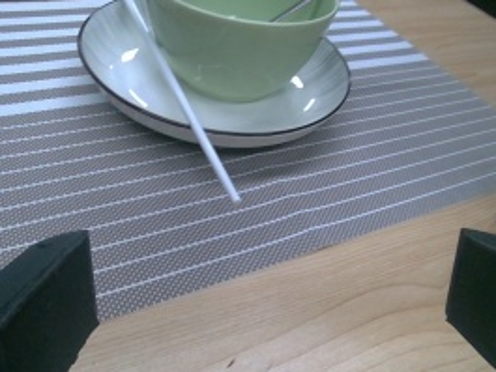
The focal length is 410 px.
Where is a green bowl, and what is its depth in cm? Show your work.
Location: (236, 53)
Opposite edges: (163, 50), (315, 50)
Apparent size = 315 - 163 = 152 px
Physical size: about 9.1 cm
Distance from the camera = focal length * physical size / apparent size = 410 * 9.1 / 152 = 24.5 cm
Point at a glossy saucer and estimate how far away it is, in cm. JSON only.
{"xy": [319, 98], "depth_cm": 28.2}
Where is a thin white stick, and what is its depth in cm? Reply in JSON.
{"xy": [169, 77], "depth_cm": 23.0}
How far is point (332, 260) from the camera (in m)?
0.213
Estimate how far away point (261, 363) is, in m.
0.173
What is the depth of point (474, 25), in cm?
45.0
